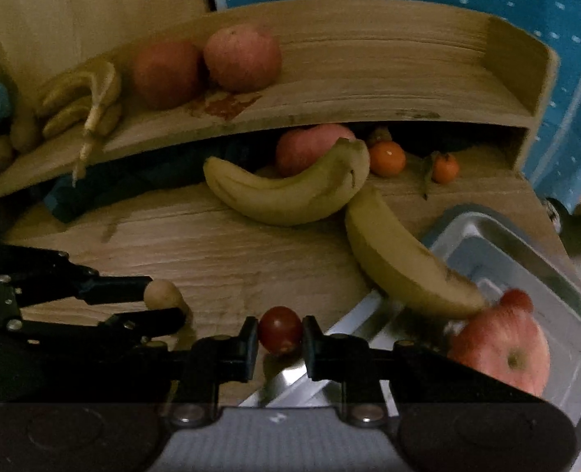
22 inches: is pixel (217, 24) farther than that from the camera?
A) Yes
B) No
B
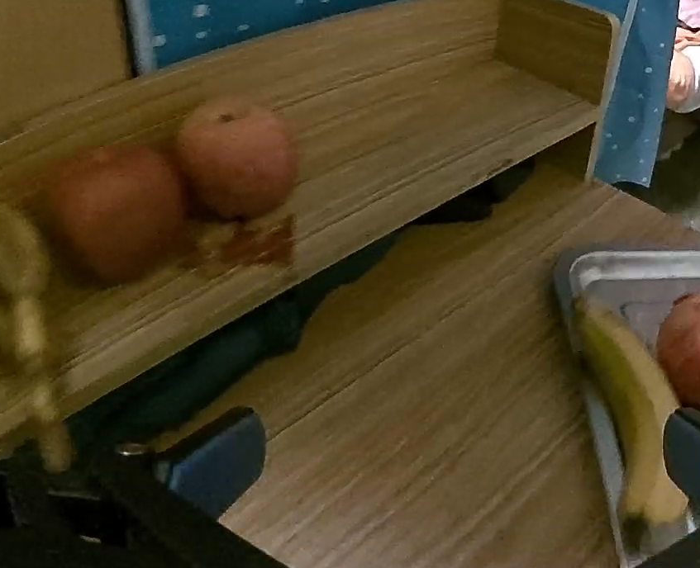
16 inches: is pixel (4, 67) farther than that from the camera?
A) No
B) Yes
A
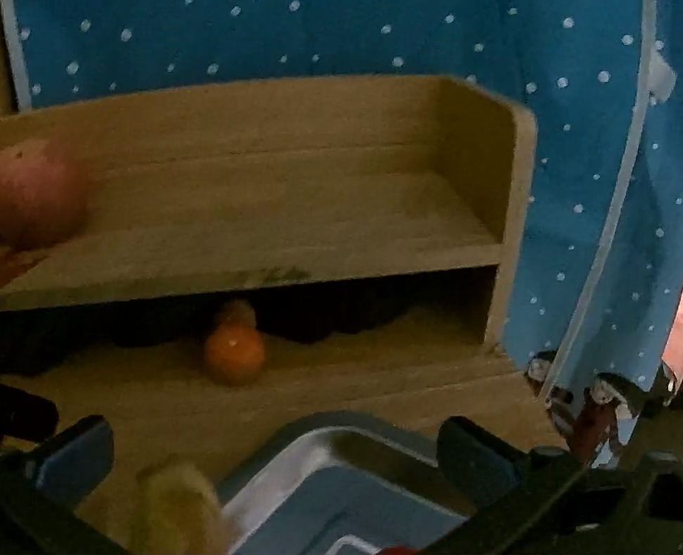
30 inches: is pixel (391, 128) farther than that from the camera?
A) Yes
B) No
B
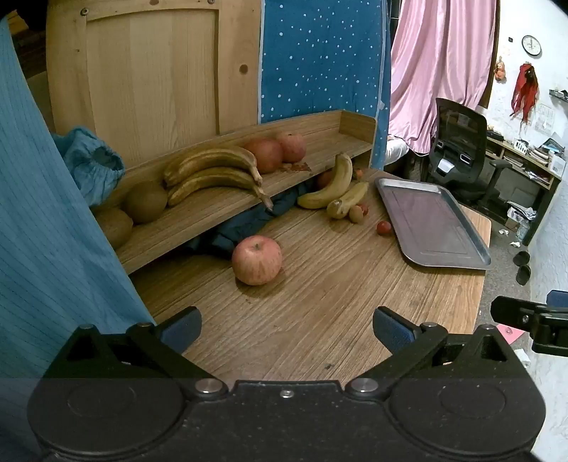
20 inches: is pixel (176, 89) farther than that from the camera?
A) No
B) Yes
A
